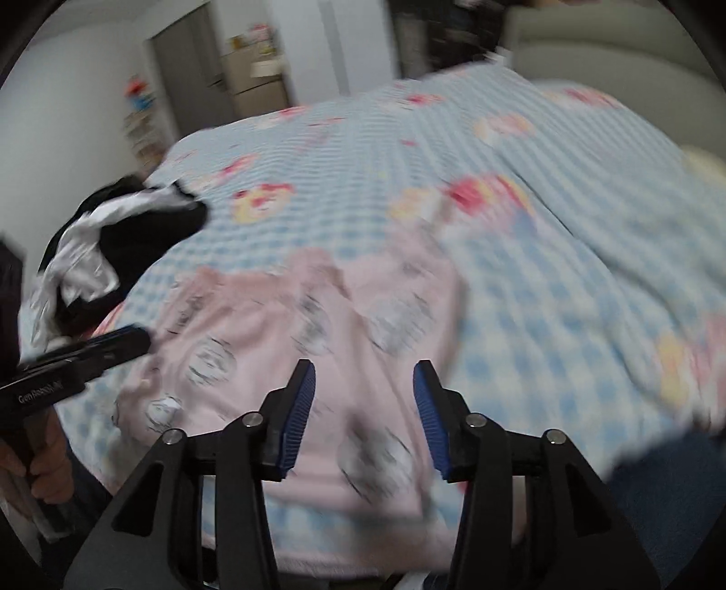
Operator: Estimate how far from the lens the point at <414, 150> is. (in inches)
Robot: From the viewpoint of this photo, the point at <414, 150> is 18.7 in away.
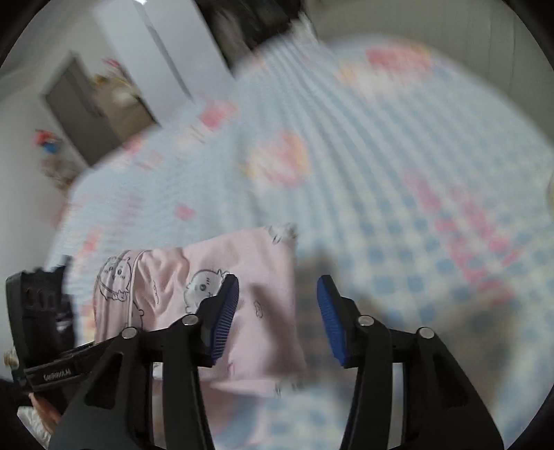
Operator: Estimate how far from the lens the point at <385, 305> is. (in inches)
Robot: From the viewpoint of this photo, the point at <385, 305> is 6.0 in away.
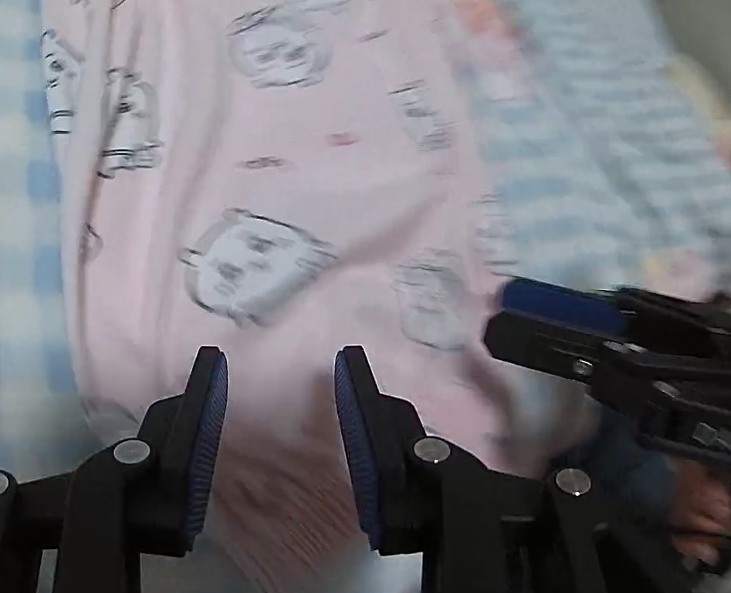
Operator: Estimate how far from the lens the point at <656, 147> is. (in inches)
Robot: From the viewpoint of this photo, the point at <656, 147> is 16.0 in away.
